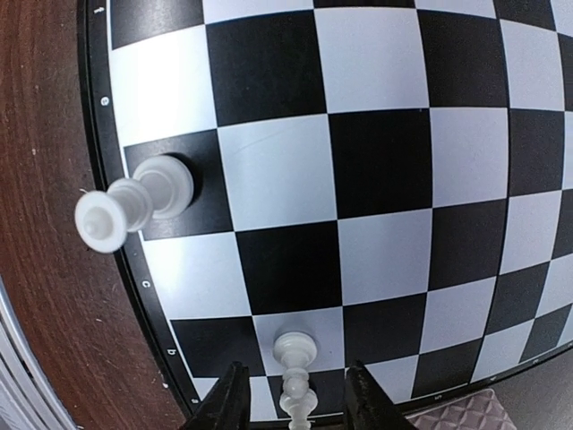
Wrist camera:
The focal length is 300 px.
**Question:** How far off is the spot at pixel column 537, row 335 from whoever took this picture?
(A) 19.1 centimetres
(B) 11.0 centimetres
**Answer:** B

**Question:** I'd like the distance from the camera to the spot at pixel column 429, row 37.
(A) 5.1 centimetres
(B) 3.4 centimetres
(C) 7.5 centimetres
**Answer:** C

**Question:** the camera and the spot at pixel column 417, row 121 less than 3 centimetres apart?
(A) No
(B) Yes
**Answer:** A

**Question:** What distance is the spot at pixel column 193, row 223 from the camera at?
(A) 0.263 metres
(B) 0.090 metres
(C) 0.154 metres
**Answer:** B

